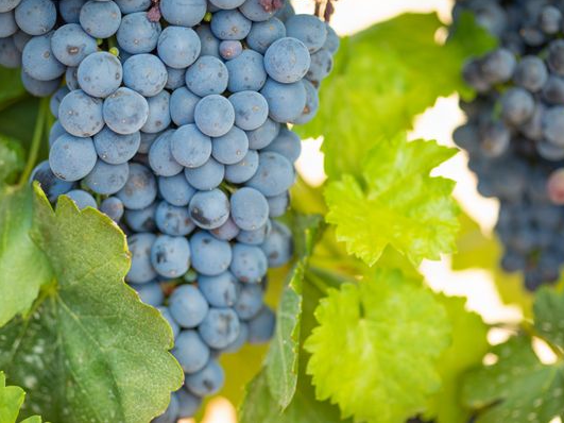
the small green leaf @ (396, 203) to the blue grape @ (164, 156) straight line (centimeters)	9.9
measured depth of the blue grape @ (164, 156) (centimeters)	40.2
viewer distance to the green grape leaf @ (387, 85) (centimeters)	51.1
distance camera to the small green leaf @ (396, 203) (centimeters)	45.2
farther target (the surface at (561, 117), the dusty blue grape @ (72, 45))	surface at (561, 117)
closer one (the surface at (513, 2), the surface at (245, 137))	surface at (245, 137)
